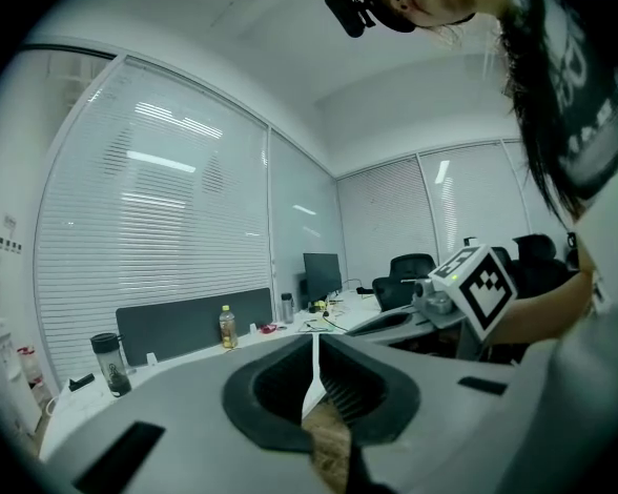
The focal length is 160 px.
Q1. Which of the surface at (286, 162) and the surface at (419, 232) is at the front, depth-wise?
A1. The surface at (286, 162).

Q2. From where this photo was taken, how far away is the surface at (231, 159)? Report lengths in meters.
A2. Approximately 0.92 meters.

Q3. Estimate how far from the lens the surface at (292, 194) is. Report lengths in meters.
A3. Approximately 1.41 meters.

